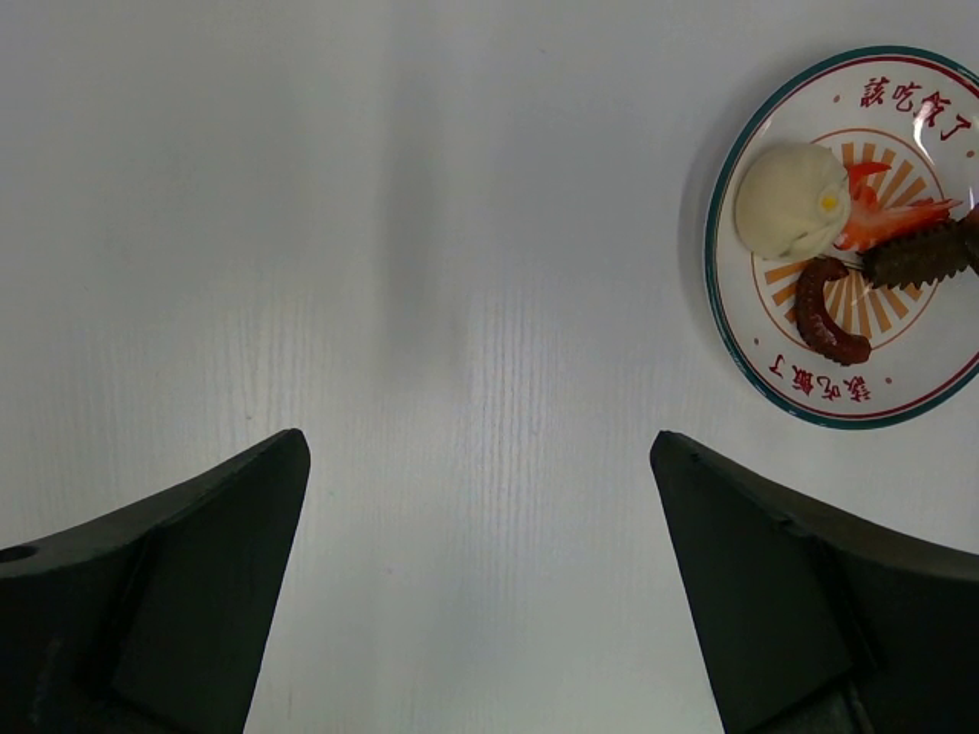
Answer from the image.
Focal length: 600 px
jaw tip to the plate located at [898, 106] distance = 0.319 meters.
